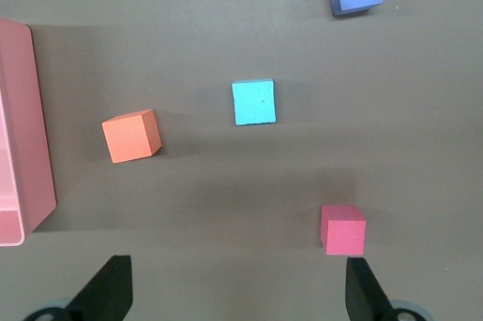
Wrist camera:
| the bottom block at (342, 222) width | 0.067 m. |
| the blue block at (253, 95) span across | 0.056 m. |
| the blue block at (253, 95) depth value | 0.516 m. |
